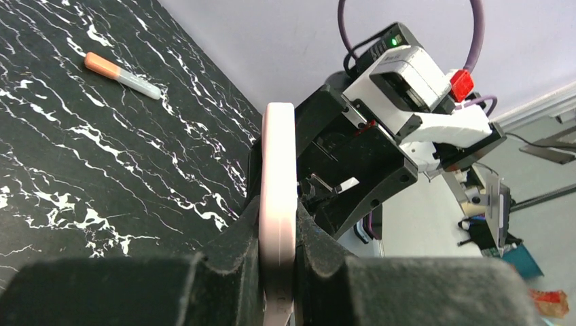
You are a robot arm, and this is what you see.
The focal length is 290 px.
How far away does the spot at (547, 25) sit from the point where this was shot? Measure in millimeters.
620 mm.

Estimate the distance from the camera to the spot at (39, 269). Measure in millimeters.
33 mm.

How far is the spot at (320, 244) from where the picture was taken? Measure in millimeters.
83 mm.

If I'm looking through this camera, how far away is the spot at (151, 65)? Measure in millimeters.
537 mm.

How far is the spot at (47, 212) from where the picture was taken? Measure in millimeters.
309 mm.

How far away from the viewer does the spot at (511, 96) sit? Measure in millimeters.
724 mm.

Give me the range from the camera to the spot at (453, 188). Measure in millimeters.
919 mm.

